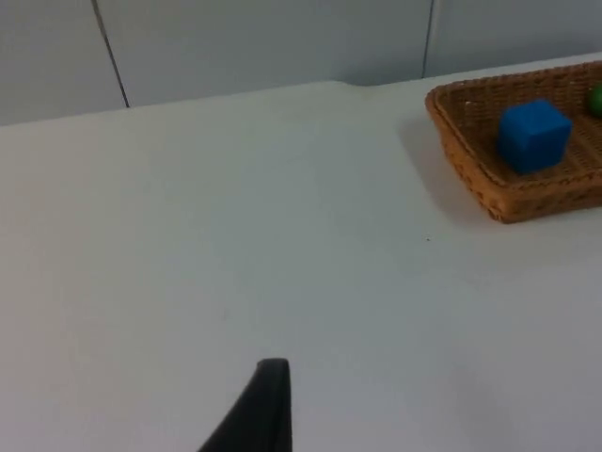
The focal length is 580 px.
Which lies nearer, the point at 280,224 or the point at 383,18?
the point at 280,224

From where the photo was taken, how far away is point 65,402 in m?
0.467

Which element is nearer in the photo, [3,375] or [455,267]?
[3,375]

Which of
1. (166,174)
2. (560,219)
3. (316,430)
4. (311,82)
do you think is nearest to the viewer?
(316,430)

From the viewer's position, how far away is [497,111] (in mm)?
665

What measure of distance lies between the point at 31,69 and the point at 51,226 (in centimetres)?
21.8

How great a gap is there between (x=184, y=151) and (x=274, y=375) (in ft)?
2.018

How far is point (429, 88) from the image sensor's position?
761 millimetres

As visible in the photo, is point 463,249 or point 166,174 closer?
point 463,249

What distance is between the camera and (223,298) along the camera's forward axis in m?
0.534

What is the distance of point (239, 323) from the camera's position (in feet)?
1.687

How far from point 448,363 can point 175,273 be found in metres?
0.265

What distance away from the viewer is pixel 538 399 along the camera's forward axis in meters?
0.453

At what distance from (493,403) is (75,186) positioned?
1.598 ft

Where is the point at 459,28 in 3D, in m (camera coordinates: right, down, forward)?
(0.204, -0.274, 0.767)

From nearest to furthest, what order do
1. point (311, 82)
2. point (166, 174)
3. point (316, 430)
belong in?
point (316, 430), point (166, 174), point (311, 82)

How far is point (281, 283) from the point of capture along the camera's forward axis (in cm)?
54.3

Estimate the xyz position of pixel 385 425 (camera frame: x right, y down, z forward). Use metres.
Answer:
(0.061, 0.144, 0.444)

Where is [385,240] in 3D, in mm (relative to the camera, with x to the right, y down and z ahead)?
(81, 4, 577)

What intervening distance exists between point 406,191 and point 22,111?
493mm

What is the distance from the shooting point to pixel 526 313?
1.674 ft

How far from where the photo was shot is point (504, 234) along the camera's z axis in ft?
1.891

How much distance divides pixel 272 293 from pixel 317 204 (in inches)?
4.98
